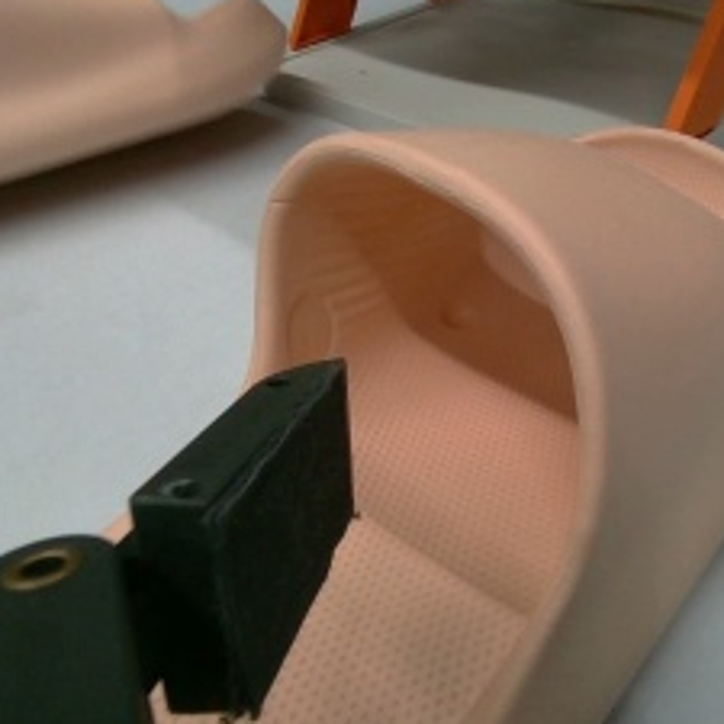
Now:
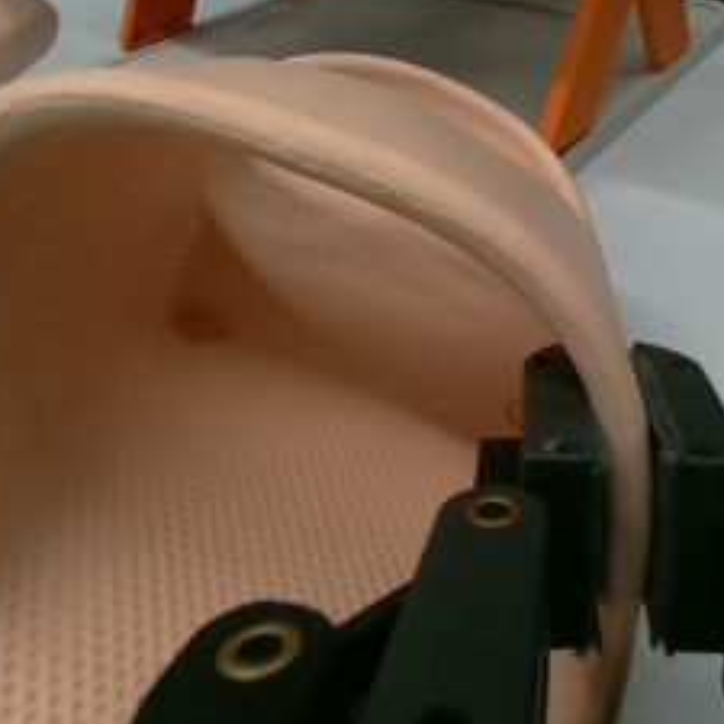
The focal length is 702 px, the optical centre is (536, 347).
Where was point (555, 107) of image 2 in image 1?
[681, 104]
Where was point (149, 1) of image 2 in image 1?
[316, 7]
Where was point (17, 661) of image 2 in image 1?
hidden
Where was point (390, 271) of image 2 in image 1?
hidden
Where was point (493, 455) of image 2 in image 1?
moved
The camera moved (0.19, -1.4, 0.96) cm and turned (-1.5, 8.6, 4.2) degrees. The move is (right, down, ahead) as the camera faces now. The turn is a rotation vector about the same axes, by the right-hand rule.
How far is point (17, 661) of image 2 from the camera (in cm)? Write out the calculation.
Same point in image 1: hidden, so can't triangulate
Estimated depth ≈ 9.1 cm
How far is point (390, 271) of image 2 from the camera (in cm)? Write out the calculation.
Same point in image 1: hidden, so can't triangulate
Estimated depth ≈ 15.3 cm
